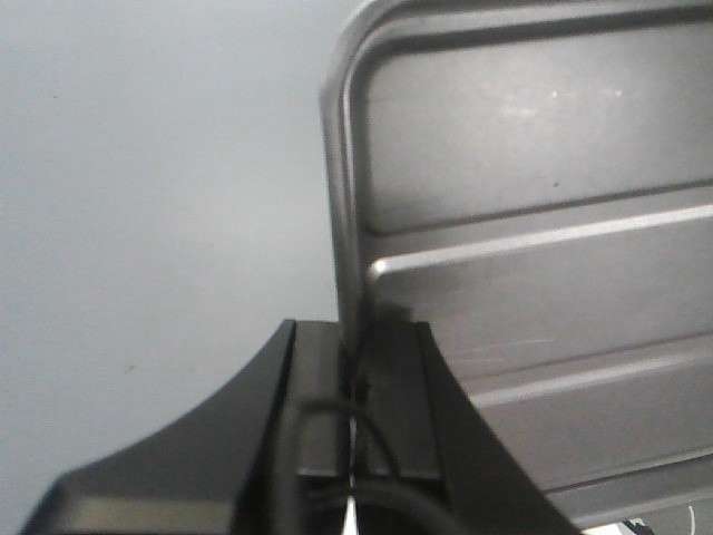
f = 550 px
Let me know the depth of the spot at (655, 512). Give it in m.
approx. 0.155 m

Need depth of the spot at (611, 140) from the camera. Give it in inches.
approx. 4.9 in

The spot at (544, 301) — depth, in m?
approx. 0.132 m

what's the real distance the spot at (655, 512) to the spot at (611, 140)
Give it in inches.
approx. 4.2 in

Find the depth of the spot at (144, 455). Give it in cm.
approx. 6.7 cm

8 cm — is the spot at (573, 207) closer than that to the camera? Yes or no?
no

